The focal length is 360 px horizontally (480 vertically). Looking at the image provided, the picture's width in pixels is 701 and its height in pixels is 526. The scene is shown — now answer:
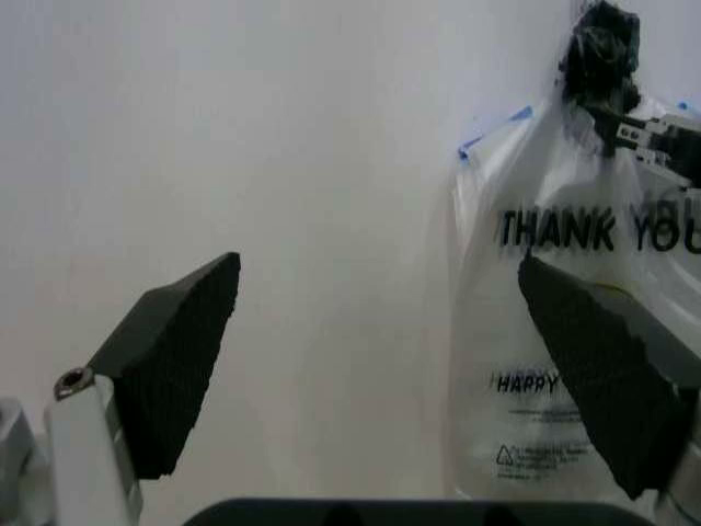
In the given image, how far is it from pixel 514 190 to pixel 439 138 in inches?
3.74

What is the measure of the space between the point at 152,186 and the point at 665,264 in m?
0.59

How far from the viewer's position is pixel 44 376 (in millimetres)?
443

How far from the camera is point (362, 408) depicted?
46.1 cm

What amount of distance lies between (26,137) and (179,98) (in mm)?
179

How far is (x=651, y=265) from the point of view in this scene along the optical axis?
0.40 meters

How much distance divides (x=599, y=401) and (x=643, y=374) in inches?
0.58

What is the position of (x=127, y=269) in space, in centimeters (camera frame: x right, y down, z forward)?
(-26.9, 0.5, 43.0)

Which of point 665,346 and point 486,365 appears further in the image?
point 486,365

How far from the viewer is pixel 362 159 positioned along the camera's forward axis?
0.42 metres

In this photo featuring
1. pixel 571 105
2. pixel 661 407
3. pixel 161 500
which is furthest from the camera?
pixel 161 500

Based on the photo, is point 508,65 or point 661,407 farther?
point 508,65

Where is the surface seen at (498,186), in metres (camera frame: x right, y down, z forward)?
(0.157, -0.060, 0.369)

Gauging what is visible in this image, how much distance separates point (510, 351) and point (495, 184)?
0.499ft

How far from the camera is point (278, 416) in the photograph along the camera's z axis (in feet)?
1.51

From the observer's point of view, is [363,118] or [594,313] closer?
[594,313]

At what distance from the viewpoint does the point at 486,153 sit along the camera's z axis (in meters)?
0.38

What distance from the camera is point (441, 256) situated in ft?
1.44

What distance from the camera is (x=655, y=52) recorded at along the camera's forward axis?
41.3 cm

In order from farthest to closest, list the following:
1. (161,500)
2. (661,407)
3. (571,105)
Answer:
(161,500)
(571,105)
(661,407)

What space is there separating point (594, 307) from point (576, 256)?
0.37m

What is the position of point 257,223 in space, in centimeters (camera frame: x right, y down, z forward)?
(-10.9, -3.7, 42.7)

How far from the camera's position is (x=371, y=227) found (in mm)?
432
